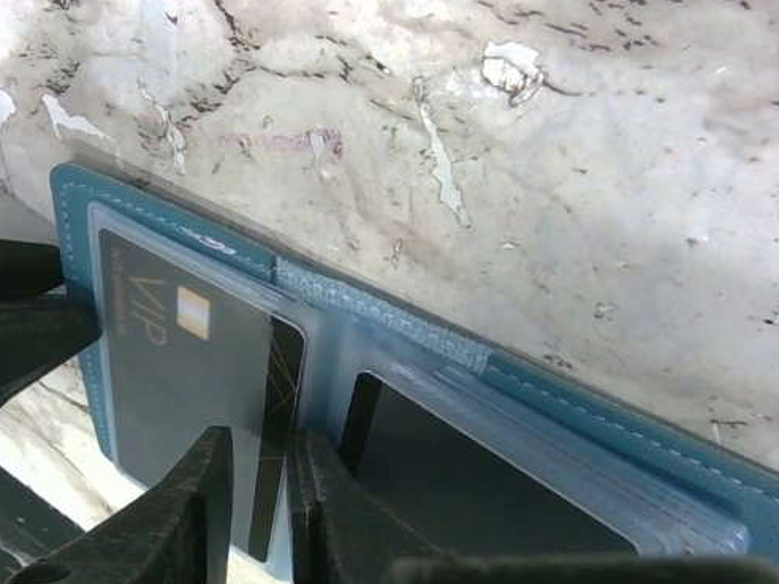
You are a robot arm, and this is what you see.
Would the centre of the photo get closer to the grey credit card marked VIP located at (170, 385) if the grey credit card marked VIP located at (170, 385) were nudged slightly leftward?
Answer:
no
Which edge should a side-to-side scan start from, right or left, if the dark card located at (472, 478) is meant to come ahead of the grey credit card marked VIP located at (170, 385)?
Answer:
right
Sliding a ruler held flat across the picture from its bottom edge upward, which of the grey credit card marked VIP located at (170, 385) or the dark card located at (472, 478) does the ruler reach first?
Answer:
the dark card
